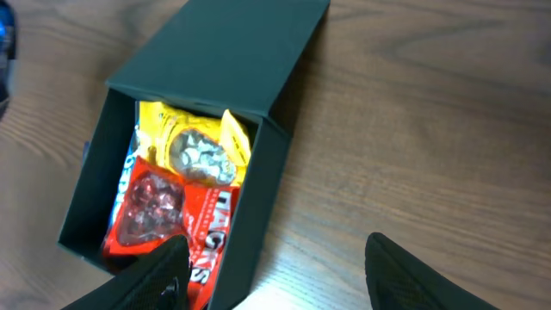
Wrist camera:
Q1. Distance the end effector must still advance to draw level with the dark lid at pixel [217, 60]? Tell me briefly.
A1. About 241 millimeters.

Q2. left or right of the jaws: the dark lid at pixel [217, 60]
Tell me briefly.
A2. Left, I think.

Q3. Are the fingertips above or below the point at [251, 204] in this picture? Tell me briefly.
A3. The fingertips appear below the point at [251, 204] in the picture.

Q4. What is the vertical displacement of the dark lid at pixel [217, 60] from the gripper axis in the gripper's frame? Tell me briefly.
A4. Looks like 38 millimeters up.

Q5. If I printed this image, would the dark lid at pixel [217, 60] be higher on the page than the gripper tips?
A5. Yes.

